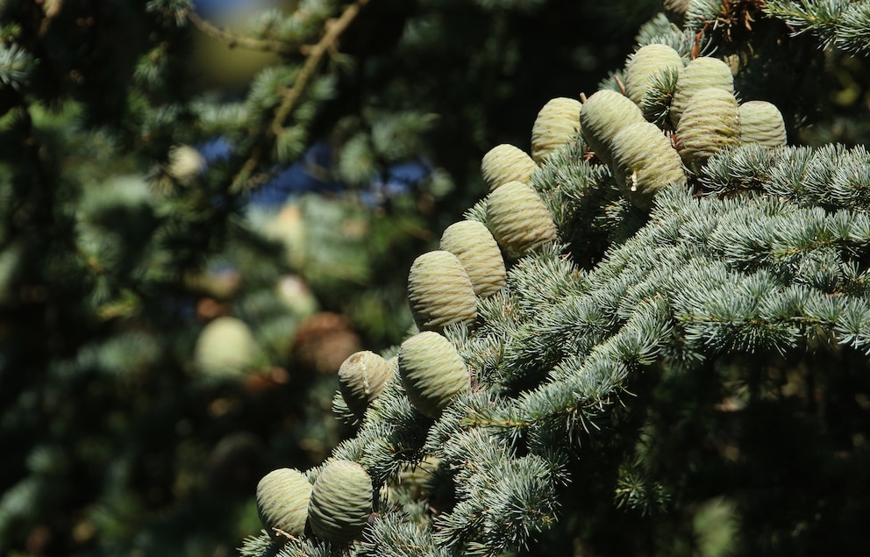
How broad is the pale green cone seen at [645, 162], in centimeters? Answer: 5.3 centimeters
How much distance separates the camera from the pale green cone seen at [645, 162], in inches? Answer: 39.0 inches
